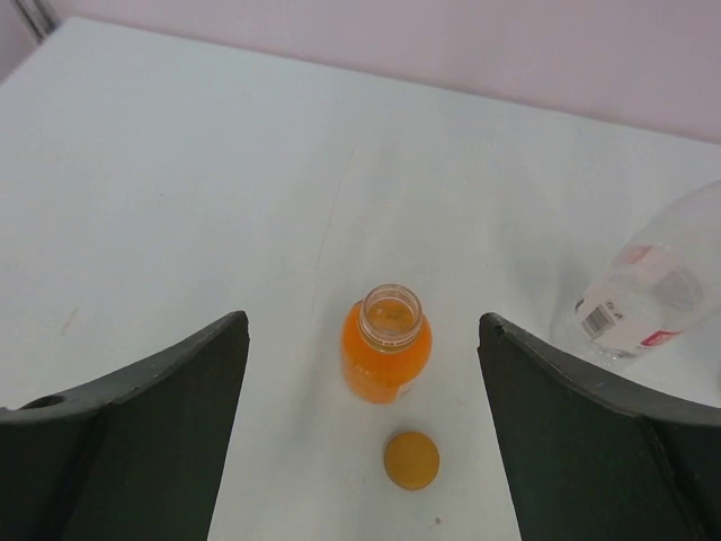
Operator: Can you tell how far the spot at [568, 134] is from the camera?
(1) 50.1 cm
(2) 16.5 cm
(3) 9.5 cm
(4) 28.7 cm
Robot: (1)
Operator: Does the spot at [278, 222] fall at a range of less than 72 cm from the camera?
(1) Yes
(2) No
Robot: (1)
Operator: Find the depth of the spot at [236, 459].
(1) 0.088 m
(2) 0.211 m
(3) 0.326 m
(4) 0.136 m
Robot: (3)
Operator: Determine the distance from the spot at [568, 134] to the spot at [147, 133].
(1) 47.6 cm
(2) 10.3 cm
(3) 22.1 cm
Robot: (1)
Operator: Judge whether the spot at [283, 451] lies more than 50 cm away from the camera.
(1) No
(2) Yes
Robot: (1)
